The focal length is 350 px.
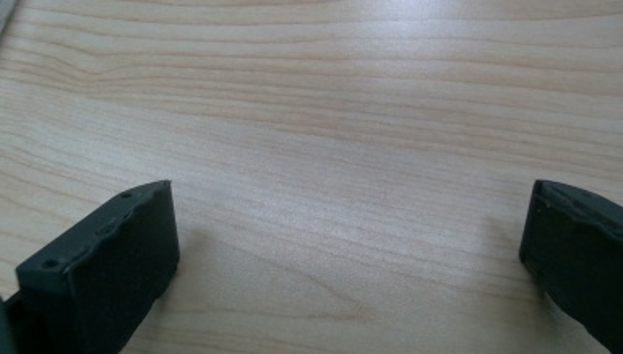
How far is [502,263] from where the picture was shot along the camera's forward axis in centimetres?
9.4

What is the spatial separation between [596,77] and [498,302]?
92 millimetres

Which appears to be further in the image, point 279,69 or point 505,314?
point 279,69

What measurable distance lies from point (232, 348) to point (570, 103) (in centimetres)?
13.0

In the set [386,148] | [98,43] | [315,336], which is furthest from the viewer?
[98,43]

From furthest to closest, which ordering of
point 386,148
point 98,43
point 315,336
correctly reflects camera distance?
point 98,43 > point 386,148 > point 315,336

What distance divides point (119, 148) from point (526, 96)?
0.447 ft

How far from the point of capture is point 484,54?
0.417 ft

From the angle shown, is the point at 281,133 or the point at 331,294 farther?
the point at 281,133

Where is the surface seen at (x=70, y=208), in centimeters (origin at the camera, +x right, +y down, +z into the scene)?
(-7.0, 0.9, 10.4)

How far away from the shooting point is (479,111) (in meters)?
0.116

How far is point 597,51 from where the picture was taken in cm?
12.7

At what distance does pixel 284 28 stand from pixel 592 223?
11.5 centimetres

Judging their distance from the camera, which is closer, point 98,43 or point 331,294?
point 331,294

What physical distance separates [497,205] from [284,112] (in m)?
0.071

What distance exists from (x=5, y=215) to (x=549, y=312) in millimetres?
152

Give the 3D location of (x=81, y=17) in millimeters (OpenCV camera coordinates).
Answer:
(-91, -63, 139)

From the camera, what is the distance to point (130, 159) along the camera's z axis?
0.111m

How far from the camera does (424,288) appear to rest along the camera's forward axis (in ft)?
0.303

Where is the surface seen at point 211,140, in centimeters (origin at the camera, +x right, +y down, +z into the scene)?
(-3.2, -1.2, 11.3)

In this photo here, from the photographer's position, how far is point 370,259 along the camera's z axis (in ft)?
0.315

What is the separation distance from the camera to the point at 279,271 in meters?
0.095

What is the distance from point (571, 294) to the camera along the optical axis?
0.070m
